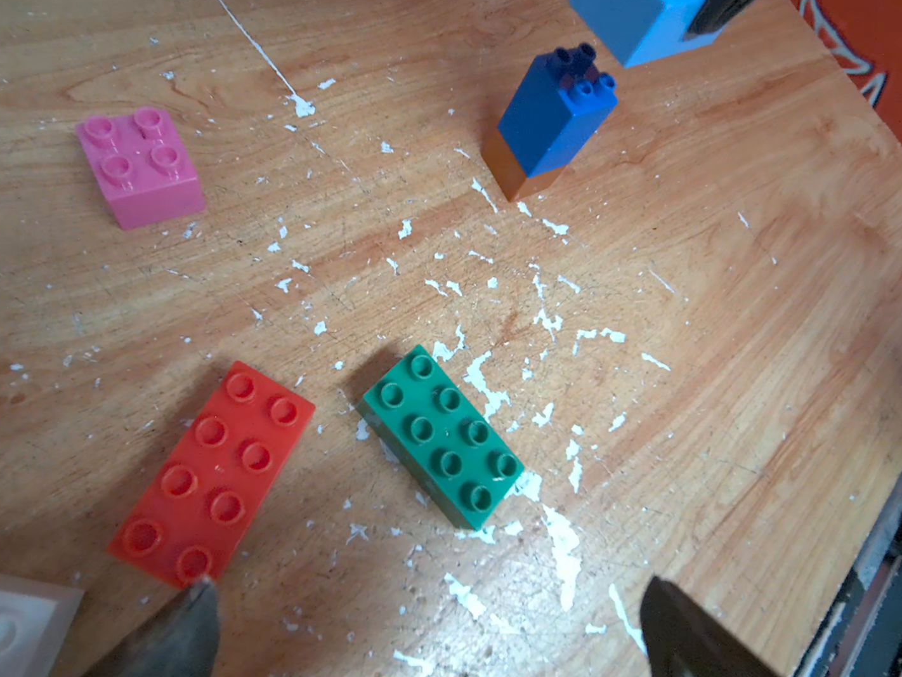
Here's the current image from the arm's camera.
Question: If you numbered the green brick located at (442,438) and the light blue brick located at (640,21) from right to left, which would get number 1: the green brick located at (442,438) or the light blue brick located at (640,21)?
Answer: the light blue brick

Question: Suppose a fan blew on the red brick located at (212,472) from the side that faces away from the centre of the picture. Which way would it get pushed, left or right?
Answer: right

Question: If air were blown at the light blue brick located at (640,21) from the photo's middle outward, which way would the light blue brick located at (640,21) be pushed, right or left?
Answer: right

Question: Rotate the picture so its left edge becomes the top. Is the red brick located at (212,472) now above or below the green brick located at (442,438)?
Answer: above

